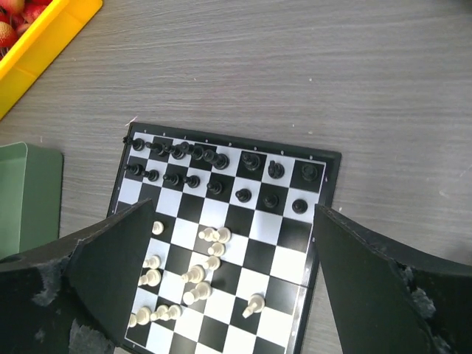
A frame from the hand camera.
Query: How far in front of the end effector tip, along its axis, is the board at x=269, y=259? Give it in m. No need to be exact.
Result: About 0.05 metres.
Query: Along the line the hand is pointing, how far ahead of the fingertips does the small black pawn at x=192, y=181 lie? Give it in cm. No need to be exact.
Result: Estimated 13 centimetres.
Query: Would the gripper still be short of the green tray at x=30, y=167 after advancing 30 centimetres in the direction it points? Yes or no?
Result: No
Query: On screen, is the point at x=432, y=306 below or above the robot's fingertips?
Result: The point at x=432, y=306 appears below the robot's fingertips in the photo.
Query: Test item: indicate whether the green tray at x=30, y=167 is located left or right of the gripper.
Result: Should be left.
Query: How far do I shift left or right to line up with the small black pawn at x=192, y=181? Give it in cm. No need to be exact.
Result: My estimate is 5 centimetres to the left.
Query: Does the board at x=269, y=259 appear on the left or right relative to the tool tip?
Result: Hmm, right.
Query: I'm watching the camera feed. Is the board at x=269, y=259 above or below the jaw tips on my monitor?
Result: The board at x=269, y=259 appears below the jaw tips in the photo.
